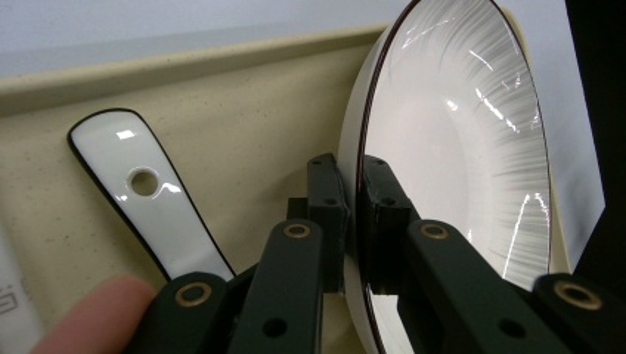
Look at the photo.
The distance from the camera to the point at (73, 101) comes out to 7.5 cm.
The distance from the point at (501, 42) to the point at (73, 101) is 19.2 cm.
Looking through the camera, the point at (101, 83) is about 7.5 cm away.
